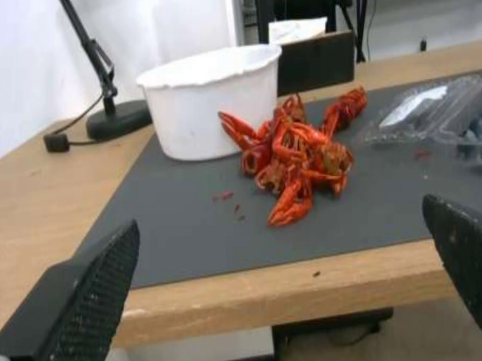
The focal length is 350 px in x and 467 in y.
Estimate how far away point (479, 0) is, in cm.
285.0
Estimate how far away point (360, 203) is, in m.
0.333
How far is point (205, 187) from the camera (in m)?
0.420
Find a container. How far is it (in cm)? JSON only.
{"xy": [230, 79], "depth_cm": 44.1}
